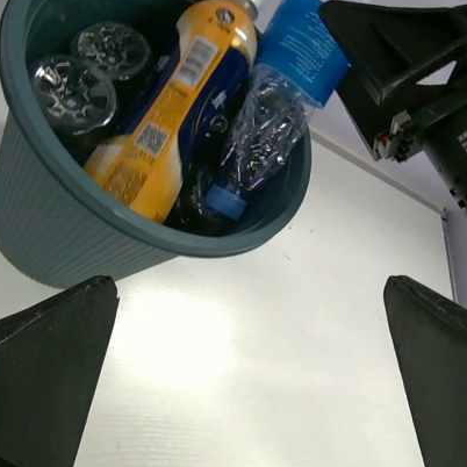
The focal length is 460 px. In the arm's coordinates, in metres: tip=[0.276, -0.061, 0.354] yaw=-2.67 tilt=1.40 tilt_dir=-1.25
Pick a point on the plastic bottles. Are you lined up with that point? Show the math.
Plastic bottles: at (165, 101)
Going straight down, the gripper lands at: (10, 392)
Error right in the image ≈ 0.010 m
Error up in the image ≈ 0.162 m
Image right, in the arm's axes = (cos(yaw), sin(yaw)) = (cos(-2.67), sin(-2.67)) = (-0.891, -0.454)
Image up, in the arm's axes = (-sin(yaw), cos(yaw)) = (0.454, -0.891)
Move = error right × image right + error up × image up = 0.010 × (-0.891, -0.454) + 0.162 × (0.454, -0.891) = (0.065, -0.149) m
Target = tip + move = (0.276, -0.061) + (0.065, -0.149) = (0.341, -0.210) m
Distance to move = √(0.065² + (-0.149)²) = 0.163 m
Lined up (within 0.02 m)? 0.163 ≥ 0.02, so no
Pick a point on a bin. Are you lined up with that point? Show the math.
Bin: at (44, 216)
Going straight down, the gripper lands at: (10, 392)
Error right in the image ≈ -0.031 m, after correcting for the viewing angle (in raw pixels, the point is right of the landing spot)
Error up in the image ≈ 0.097 m
Image right, in the arm's axes = (cos(yaw), sin(yaw)) = (cos(-2.67), sin(-2.67)) = (-0.891, -0.454)
Image up, in the arm's axes = (-sin(yaw), cos(yaw)) = (0.454, -0.891)
Move = error right × image right + error up × image up = -0.031 × (-0.891, -0.454) + 0.097 × (0.454, -0.891) = (0.072, -0.072) m
Target = tip + move = (0.276, -0.061) + (0.072, -0.072) = (0.348, -0.133) m
Distance to move = √(0.072² + (-0.072)²) = 0.102 m
Lined up (within 0.02 m)? 0.102 ≥ 0.02, so no
